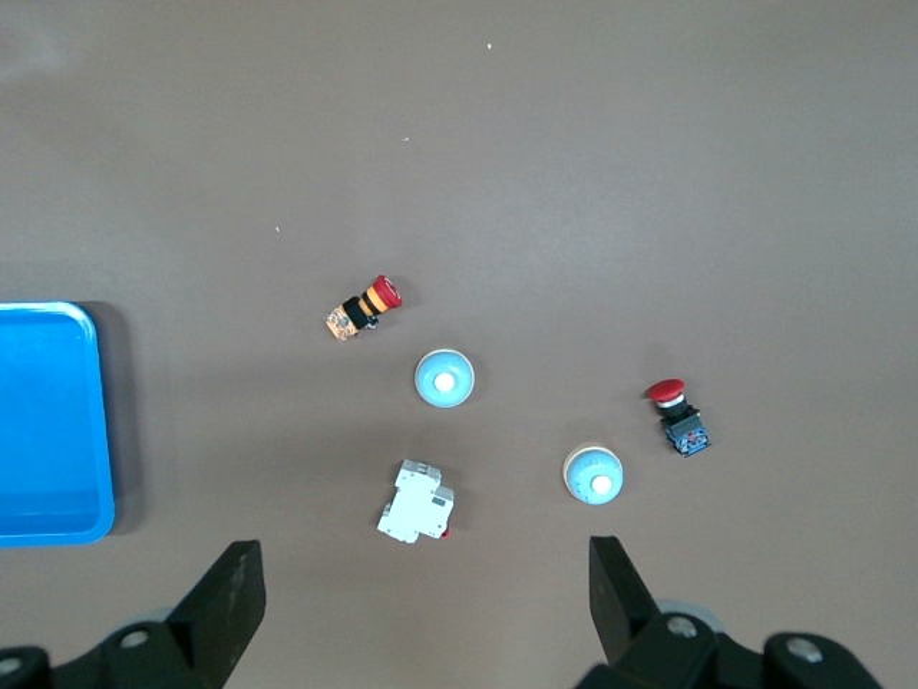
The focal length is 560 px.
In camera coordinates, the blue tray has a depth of 61 centimeters.
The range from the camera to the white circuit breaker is 59 centimeters.
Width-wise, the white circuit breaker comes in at 6 centimeters.
